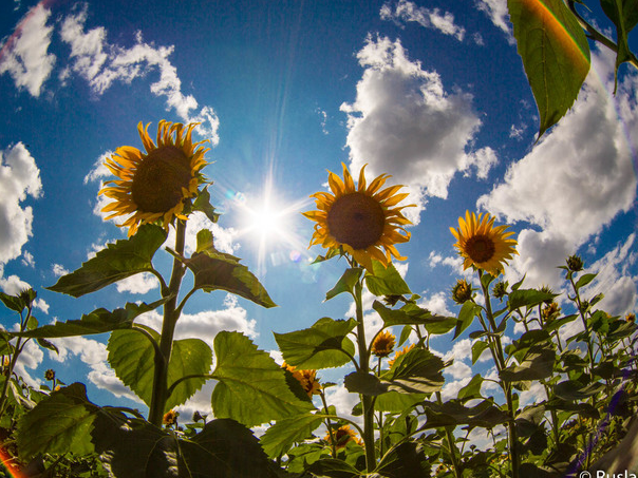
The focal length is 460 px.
Q1. How far is the sunflower center disc seen at (161, 179) from me, looking through this camera? Roughly is fine.
A1. ~750 millimetres

Q2. From where the camera stands, is the point at (289, 344) or the large sunflower head seen at (155, 176) closer?
A2. the point at (289, 344)

Q3. Depth to the point at (533, 35), please. Roughly is fine.
A3. ~250 millimetres

